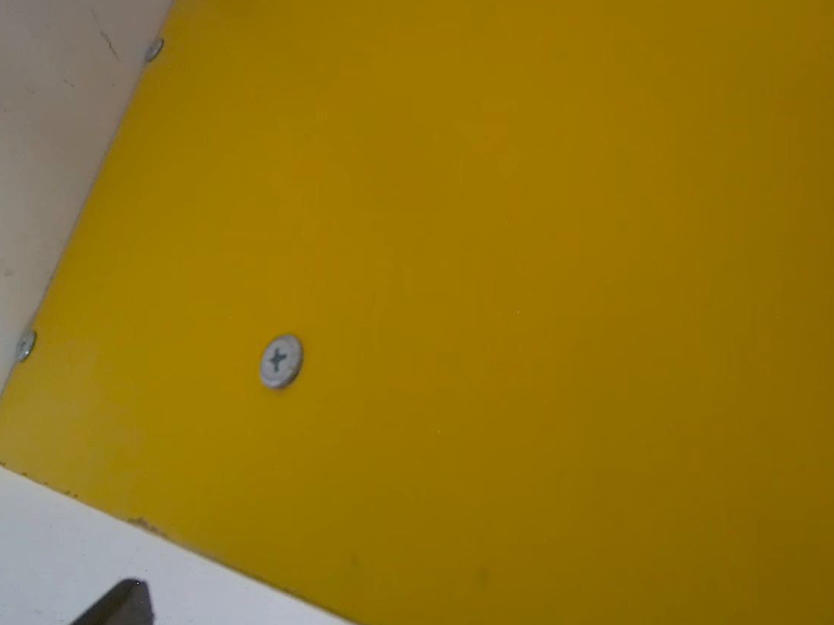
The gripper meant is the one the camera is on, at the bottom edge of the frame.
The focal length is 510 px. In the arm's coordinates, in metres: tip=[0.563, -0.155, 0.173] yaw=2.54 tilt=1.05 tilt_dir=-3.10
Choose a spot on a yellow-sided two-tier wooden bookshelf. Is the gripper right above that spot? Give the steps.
Yellow-sided two-tier wooden bookshelf: at (627, 260)
Going straight down, the gripper lands at: (39, 486)
Error right in the picture ≈ -0.005 m (measured parallel to the ground, though from here the point appears right of the landing spot)
Error up in the picture ≈ 0.056 m
Picture right, in the arm's axes = (cos(yaw), sin(yaw)) = (cos(2.54), sin(2.54)) = (-0.824, 0.566)
Picture up, in the arm's axes = (-sin(yaw), cos(yaw)) = (-0.566, -0.824)
Move = error right · picture right + error up · picture up = -0.005 · (-0.824, 0.566) + 0.056 · (-0.566, -0.824) = (-0.028, -0.049) m
Goal = tip + move = (0.563, -0.155) + (-0.028, -0.049) = (0.535, -0.204) m
Distance to move = √((-0.028)² + (-0.049)²) = 0.056 m
Lined up (within 0.02 m)? 0.056 ≥ 0.02, so no
